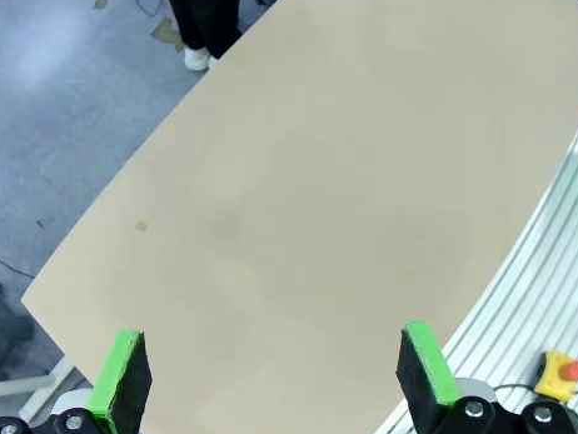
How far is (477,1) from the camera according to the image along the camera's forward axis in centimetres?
77.6

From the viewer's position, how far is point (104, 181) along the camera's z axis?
1735mm

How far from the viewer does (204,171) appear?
2.427 ft

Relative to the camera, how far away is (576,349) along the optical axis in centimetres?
75.0

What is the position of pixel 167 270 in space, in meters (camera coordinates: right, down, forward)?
(-0.195, 0.087, 0.707)

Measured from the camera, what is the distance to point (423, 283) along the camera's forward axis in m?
0.671

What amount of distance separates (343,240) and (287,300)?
4.96 inches

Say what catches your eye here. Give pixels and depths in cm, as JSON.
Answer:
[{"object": "tan table", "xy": [350, 180], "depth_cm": 71.7}]

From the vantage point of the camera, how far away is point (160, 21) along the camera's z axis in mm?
1889

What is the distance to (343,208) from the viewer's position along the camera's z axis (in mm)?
707

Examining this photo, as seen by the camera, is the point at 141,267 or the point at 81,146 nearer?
the point at 141,267

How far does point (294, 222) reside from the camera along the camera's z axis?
2.325 ft

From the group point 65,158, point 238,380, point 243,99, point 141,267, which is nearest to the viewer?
point 238,380

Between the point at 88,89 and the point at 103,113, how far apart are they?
164 millimetres

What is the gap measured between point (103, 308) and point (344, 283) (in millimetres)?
397

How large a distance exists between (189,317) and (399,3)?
2.241 ft

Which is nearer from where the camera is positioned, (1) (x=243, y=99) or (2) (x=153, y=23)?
(1) (x=243, y=99)

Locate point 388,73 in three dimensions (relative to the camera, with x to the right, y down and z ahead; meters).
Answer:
(0.175, -0.251, 0.754)
